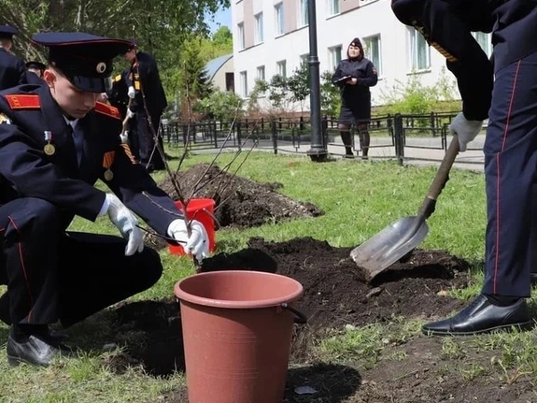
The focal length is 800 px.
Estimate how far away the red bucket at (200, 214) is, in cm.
479.7
